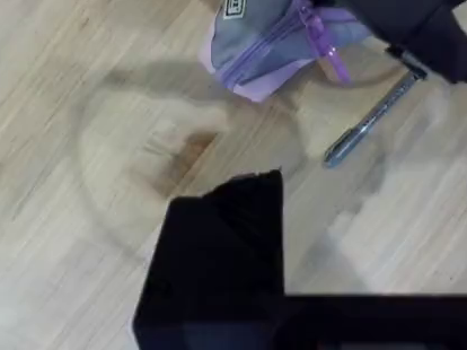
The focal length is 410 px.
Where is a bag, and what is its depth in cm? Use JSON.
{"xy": [273, 32], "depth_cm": 29.0}
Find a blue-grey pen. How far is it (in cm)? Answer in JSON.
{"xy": [344, 146], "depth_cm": 39.1}
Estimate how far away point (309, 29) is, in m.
0.287
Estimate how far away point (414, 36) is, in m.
0.139
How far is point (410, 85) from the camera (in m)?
0.399
